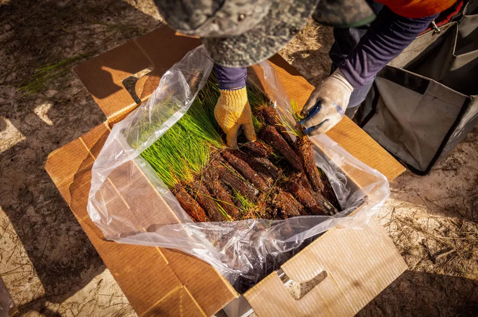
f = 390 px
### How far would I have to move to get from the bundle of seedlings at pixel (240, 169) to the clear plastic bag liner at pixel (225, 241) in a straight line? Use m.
approx. 0.164 metres

